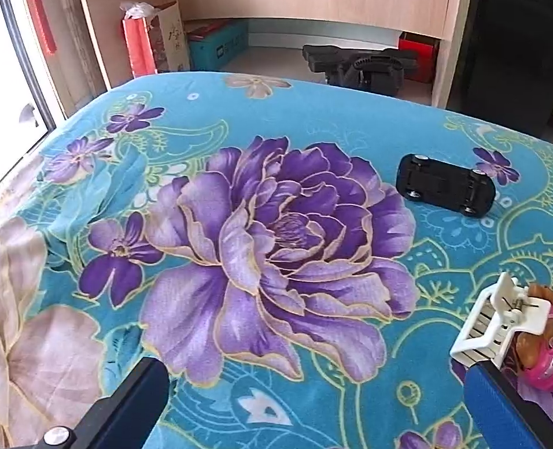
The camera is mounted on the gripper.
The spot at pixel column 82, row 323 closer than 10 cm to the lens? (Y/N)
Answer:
N
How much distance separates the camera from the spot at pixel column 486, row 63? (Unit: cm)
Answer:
92.8 cm
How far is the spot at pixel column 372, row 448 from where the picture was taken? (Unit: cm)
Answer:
14.3 cm
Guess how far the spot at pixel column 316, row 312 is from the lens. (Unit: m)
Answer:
0.199 m
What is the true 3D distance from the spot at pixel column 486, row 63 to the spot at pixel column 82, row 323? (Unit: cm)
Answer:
123.5 cm
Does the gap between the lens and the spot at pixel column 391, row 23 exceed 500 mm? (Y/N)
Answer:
Y
